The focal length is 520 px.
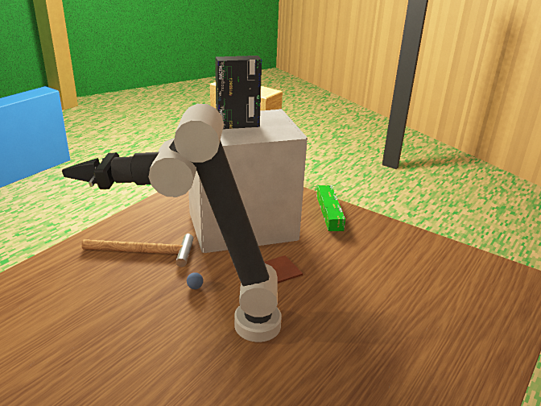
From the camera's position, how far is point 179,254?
4.262 feet

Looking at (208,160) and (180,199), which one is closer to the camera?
(208,160)

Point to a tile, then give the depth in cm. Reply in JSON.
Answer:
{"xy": [284, 268], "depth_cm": 129.5}

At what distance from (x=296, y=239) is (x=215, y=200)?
0.52 metres

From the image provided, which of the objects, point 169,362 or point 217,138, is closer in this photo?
point 217,138

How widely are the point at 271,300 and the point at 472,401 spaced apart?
1.363 feet

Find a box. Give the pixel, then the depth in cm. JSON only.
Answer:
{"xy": [331, 208], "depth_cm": 149.6}

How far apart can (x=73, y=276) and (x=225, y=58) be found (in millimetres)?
640

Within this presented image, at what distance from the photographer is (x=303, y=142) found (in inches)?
49.99

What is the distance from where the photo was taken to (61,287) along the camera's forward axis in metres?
1.21

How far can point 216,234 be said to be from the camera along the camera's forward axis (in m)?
1.33

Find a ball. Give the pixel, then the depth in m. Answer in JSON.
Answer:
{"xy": [195, 280], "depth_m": 1.197}

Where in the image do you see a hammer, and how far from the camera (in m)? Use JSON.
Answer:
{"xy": [145, 247], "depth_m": 1.323}

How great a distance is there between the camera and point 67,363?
3.308 ft

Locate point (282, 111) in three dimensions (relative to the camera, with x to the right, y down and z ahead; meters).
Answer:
(0.032, -0.251, 1.426)

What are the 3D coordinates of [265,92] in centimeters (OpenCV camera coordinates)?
(-2.9, -60.9, 285.5)

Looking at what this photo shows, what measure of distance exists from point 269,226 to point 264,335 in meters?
0.36

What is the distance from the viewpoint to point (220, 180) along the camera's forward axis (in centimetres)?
91.5

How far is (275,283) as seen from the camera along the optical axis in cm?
106.2

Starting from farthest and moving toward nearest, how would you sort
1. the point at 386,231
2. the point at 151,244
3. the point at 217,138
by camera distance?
the point at 386,231
the point at 151,244
the point at 217,138

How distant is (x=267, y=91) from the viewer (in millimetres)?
2868
